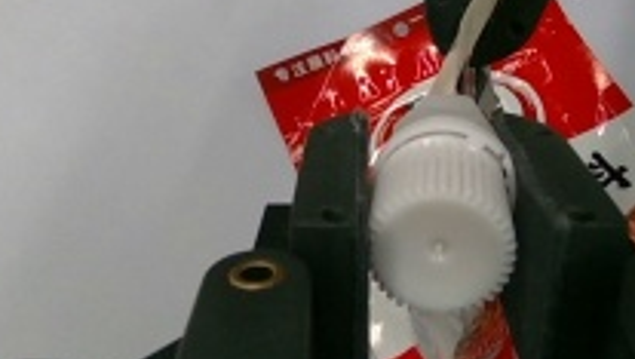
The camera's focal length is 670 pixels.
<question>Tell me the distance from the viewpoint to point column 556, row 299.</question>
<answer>0.075 m</answer>
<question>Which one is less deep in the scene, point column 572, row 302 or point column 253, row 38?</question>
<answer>Point column 572, row 302</answer>
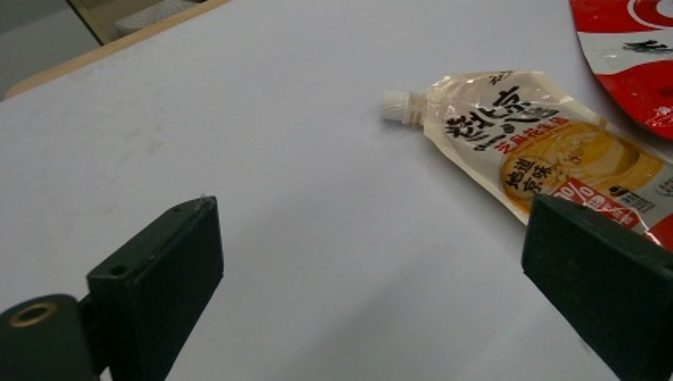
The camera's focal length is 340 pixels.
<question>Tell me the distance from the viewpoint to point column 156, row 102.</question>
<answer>0.283 m</answer>
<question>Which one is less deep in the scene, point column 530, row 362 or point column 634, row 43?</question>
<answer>Point column 530, row 362</answer>
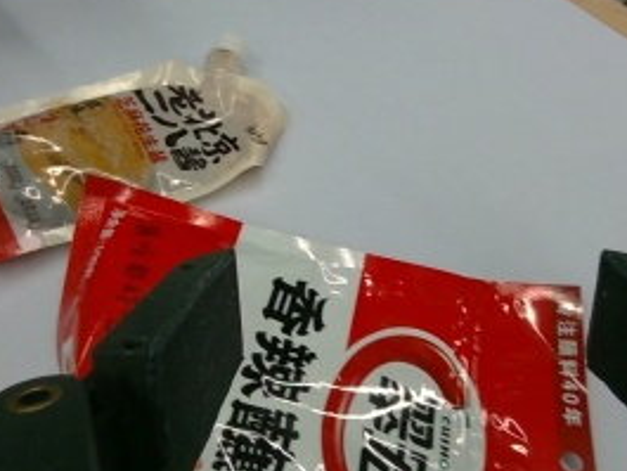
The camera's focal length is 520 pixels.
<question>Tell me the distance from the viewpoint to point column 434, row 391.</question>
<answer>0.201 m</answer>
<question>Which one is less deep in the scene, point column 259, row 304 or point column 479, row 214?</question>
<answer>Point column 259, row 304</answer>
